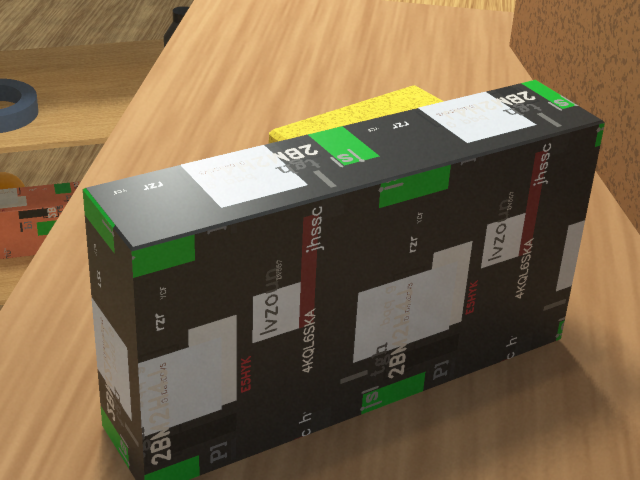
The z-distance from the camera to the box near (332, 273) is 0.347 m.
The z-distance from the camera to the surface at (377, 166) is 0.346 m.
The z-distance from the camera to the surface at (82, 312) is 0.432 m.
